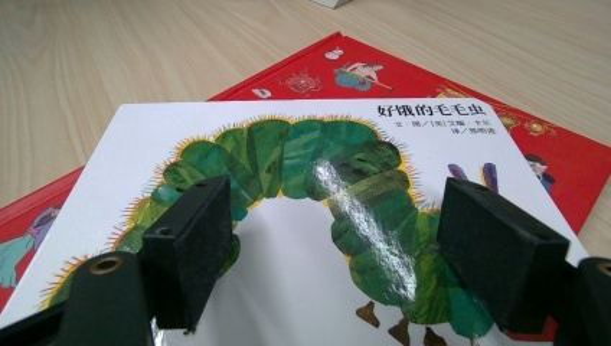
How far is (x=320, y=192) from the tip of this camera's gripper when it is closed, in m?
0.006

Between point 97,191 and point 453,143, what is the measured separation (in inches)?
5.72

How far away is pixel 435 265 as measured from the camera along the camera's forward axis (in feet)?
0.32

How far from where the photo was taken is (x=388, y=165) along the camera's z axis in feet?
0.41

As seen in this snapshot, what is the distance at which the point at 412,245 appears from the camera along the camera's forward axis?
0.10m

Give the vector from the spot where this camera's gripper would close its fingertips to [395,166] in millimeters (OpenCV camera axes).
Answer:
(28, -11, 13)

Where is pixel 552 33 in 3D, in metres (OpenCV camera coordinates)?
(0.187, -0.106, 0.234)

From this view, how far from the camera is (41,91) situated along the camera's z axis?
8.15 inches

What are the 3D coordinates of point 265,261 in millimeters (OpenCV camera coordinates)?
(-12, 28, 100)

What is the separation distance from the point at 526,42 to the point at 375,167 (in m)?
0.19

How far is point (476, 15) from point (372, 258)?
0.25 metres

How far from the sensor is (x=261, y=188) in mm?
119

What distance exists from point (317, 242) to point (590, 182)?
122mm

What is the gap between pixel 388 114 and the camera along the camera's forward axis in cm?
14.6

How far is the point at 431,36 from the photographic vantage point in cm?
23.7

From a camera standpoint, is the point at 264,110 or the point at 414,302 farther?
the point at 264,110

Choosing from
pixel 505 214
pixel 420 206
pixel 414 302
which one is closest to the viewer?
pixel 505 214

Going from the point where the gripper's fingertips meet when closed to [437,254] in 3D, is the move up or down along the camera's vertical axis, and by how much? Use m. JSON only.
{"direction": "down", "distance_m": 0.018}

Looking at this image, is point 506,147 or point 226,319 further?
point 506,147

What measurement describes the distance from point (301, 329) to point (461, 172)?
85 mm

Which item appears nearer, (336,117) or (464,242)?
(464,242)

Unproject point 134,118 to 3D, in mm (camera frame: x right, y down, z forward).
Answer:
(-79, -26, 146)

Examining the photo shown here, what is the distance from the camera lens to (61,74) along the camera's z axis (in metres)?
0.22

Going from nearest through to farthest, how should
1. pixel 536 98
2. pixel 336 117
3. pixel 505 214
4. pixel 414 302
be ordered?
pixel 505 214, pixel 414 302, pixel 336 117, pixel 536 98

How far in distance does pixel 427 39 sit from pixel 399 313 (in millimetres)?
212

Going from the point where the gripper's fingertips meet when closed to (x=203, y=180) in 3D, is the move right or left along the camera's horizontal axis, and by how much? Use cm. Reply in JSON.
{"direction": "left", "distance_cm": 3.7}

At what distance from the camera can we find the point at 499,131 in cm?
13.9
